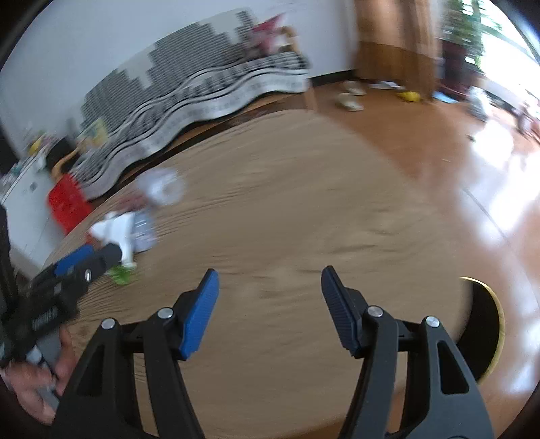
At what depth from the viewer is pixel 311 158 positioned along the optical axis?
0.297 m

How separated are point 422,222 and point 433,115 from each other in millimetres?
1458

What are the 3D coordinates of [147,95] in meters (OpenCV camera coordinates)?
(-0.852, -0.863, 1.043)

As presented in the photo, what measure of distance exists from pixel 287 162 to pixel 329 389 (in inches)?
11.48

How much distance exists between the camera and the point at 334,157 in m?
0.285

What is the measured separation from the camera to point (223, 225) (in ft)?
0.865

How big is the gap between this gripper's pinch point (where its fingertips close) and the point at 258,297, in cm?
7.6

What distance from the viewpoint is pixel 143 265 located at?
26.1cm

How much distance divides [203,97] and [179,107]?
0.406 feet

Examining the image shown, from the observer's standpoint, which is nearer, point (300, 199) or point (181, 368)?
point (181, 368)

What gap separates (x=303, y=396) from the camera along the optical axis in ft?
0.411

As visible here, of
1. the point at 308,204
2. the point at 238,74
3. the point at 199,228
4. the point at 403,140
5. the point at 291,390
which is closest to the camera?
the point at 291,390

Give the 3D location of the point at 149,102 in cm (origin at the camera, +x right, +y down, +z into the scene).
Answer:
(-83.0, -80.9, 106.2)

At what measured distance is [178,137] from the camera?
890 millimetres

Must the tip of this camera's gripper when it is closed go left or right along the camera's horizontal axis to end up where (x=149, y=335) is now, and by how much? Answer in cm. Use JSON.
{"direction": "left", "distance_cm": 4.6}

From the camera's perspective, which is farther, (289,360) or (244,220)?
(244,220)

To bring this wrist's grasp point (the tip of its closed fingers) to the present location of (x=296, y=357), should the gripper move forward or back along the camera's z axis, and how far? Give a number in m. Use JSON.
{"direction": "forward", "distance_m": 0.020}

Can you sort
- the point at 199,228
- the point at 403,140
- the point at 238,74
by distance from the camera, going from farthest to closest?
the point at 403,140
the point at 238,74
the point at 199,228

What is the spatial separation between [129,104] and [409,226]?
164.6 cm

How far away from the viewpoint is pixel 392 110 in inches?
43.16

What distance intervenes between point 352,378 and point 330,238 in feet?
0.467

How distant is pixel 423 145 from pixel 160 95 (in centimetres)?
165.2

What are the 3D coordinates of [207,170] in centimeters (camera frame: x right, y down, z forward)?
(-11.4, -9.1, 35.5)

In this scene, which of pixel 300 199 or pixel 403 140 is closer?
pixel 300 199

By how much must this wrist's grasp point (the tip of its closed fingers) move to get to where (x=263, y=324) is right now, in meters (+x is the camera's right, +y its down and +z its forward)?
(-0.008, 0.060, 0.047)

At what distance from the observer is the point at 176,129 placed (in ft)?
2.805

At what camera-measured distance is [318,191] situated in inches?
10.01
